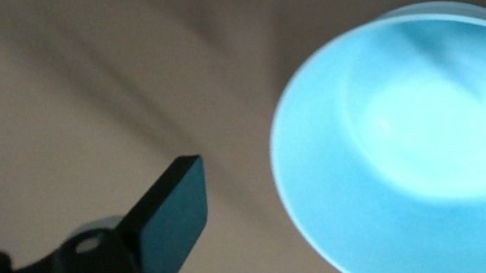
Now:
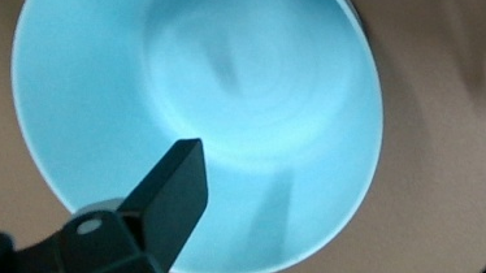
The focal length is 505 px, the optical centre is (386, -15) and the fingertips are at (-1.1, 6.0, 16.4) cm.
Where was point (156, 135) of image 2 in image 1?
[393, 197]
